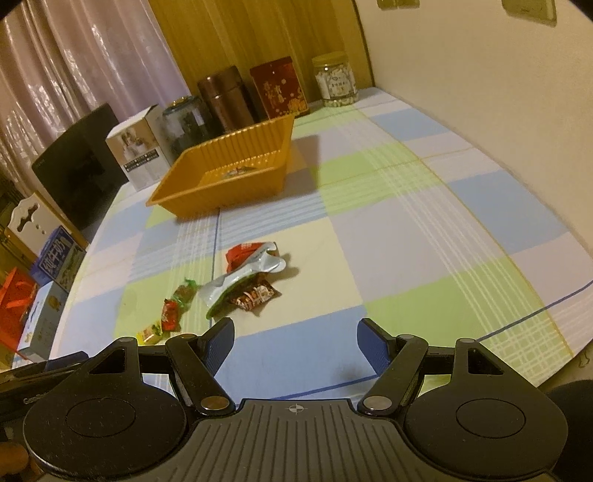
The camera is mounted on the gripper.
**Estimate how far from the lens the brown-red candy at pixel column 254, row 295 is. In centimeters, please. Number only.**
30.3

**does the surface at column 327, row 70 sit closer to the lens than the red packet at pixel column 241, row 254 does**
No.

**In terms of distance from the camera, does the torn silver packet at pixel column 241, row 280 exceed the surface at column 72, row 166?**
No.

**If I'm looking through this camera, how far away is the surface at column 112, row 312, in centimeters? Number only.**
37.8

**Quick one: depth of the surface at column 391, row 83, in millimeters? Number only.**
603

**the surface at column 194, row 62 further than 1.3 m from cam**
No.

